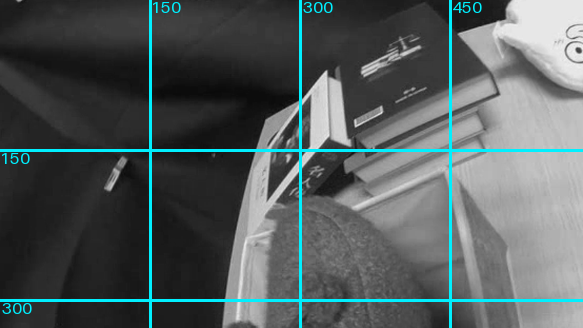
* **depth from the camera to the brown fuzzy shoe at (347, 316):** 0.123 metres
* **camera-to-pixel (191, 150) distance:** 0.989 metres
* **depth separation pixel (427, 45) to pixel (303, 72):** 0.401 metres
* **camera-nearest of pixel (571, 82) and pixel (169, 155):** Pixel (571, 82)
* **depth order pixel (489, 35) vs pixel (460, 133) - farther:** Pixel (489, 35)
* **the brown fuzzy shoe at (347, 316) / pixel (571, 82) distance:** 0.388 metres
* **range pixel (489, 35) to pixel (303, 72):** 0.415 metres
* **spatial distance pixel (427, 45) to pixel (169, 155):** 0.810 metres
